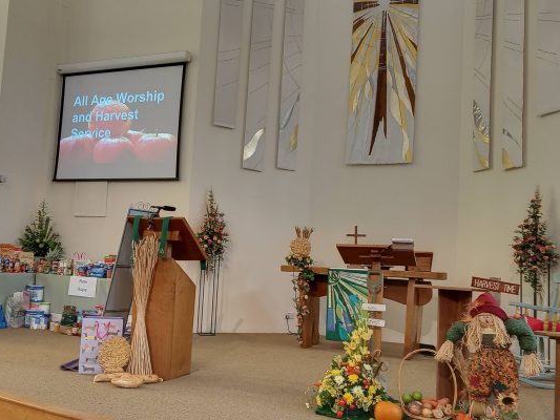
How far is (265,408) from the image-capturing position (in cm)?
365

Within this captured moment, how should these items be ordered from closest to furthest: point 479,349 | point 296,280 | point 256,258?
point 479,349 → point 296,280 → point 256,258

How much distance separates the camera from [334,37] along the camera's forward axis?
8.49 meters

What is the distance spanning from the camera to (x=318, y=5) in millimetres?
8553

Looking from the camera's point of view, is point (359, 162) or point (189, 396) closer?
point (189, 396)

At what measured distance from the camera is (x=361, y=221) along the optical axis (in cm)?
816

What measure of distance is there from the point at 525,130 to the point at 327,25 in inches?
131

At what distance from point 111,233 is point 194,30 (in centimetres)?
293

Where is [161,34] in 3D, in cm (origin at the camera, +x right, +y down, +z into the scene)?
(-161, -239, 780)

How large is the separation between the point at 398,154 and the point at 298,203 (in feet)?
5.06

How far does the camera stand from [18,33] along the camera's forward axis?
25.5 feet

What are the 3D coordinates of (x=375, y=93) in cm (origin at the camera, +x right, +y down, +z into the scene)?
(134, -163, 817)

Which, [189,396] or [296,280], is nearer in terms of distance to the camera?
[189,396]

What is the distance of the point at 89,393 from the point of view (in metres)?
3.76

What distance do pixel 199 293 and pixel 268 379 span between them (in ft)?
9.41

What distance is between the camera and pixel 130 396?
12.3 feet

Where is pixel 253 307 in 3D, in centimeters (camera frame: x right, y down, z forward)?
(-36, 131, 777)

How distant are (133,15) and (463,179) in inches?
199

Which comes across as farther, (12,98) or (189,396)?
(12,98)

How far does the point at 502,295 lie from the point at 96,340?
4905 millimetres

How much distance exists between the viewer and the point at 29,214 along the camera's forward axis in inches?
315

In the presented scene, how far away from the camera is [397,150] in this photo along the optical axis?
26.4 ft

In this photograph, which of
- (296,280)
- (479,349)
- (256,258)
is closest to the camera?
(479,349)
